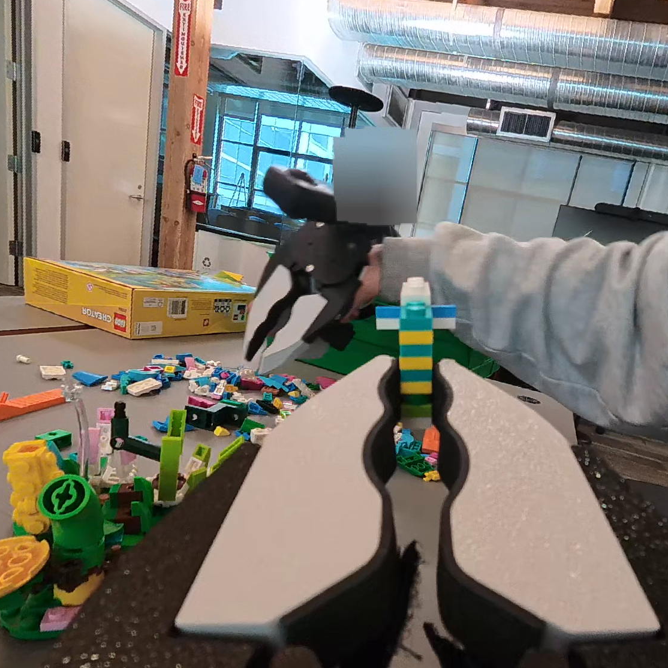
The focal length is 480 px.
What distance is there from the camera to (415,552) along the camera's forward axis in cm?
25.5

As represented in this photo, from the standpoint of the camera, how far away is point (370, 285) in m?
0.46

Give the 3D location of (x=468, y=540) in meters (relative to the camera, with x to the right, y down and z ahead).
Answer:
(0.021, 0.032, 0.069)

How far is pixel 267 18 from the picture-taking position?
4.99m

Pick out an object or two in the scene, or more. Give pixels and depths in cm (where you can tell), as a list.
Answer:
- orange brick separator (14, 403): 37.2 cm
- green bin (369, 347)

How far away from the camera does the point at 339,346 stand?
465 millimetres

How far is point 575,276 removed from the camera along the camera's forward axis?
15.84 inches

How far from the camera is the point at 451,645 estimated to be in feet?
0.62

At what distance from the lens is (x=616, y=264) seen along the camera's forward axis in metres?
0.39

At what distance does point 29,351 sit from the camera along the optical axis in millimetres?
519
